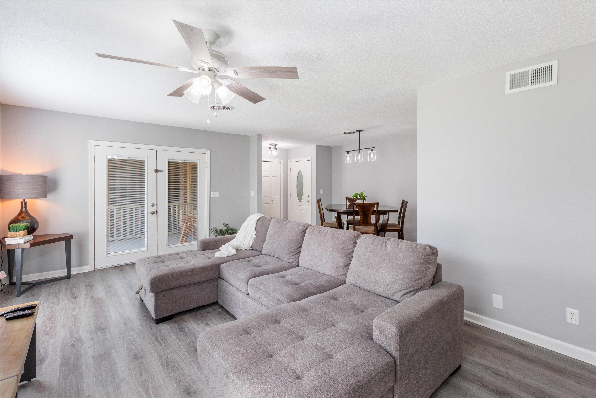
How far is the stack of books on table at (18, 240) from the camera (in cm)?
325.8
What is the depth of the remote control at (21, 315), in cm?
171.4
